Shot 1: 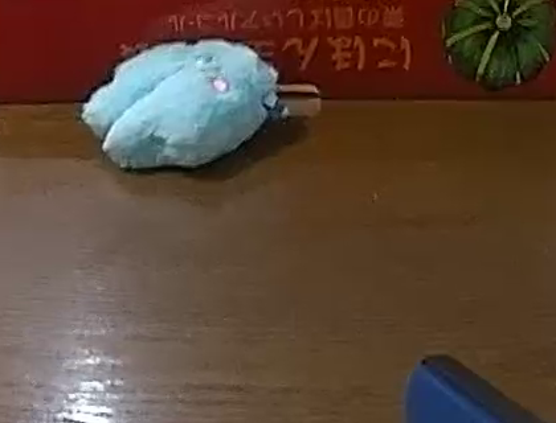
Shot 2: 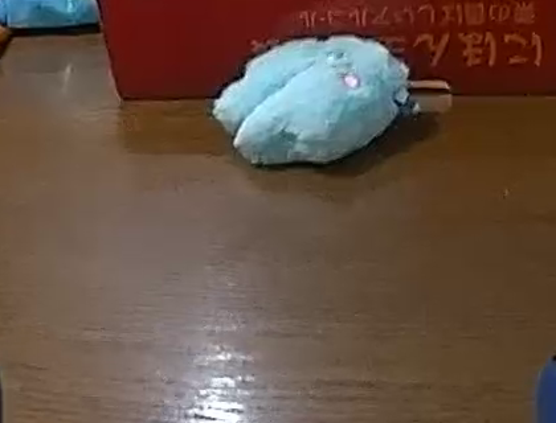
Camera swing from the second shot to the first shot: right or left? right
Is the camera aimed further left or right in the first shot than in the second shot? right
